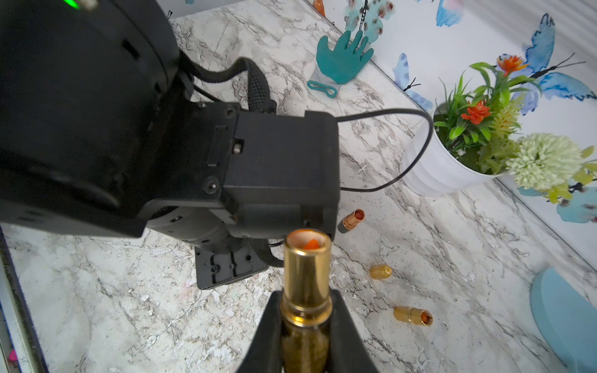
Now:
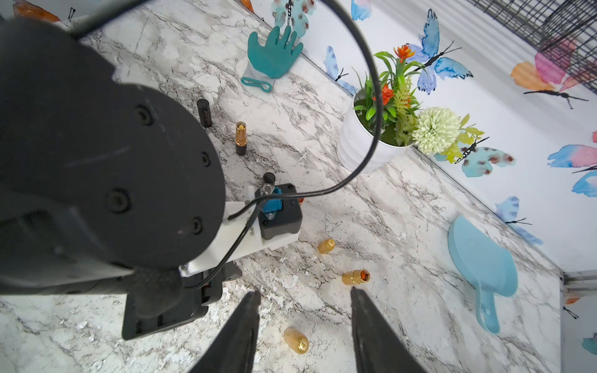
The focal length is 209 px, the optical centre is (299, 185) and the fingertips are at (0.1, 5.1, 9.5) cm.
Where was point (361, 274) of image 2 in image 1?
[422, 316]
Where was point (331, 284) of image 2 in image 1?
[381, 316]
